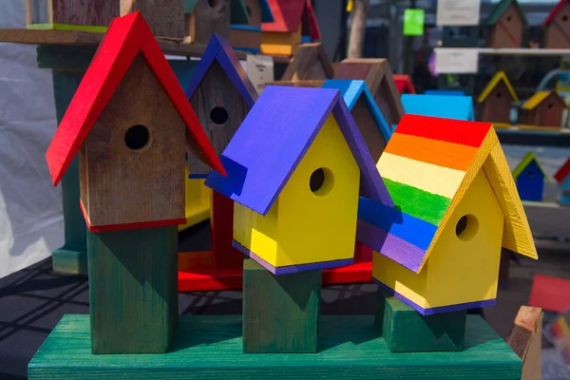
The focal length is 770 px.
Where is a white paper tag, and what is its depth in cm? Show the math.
Position in the image: (456, 61)
Edge pixels: (435, 60), (478, 61)
Apparent size = sqrt((478 - 435)**2 + (61 - 60)**2) = 43 px
True size ~ 14.4 cm
Depth = focal length * true size / apparent size = 770 * 14.4 / 43 = 257.9 cm
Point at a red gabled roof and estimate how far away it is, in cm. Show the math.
Position in the image: (108, 81)
Edge pixels: (46, 153), (165, 60)
Apparent size = sqrt((165 - 46)**2 + (153 - 60)**2) = 151 px
True size ~ 18.3 cm
Depth = focal length * true size / apparent size = 770 * 18.3 / 151 = 93.3 cm
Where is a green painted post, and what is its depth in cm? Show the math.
Position in the image: (64, 94)
Edge pixels: (64, 47), (73, 273)
Apparent size = sqrt((73 - 64)**2 + (273 - 47)**2) = 226 px
True size ~ 39.9 cm
Depth = focal length * true size / apparent size = 770 * 39.9 / 226 = 135.9 cm
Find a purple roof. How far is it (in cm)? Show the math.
Position in the image: (288, 146)
Edge pixels: (210, 173), (356, 127)
Apparent size = sqrt((356 - 210)**2 + (173 - 127)**2) = 153 px
True size ~ 20.2 cm
Depth = focal length * true size / apparent size = 770 * 20.2 / 153 = 101.7 cm
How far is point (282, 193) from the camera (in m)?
0.984
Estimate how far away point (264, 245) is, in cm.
102.0
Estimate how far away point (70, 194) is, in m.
1.417
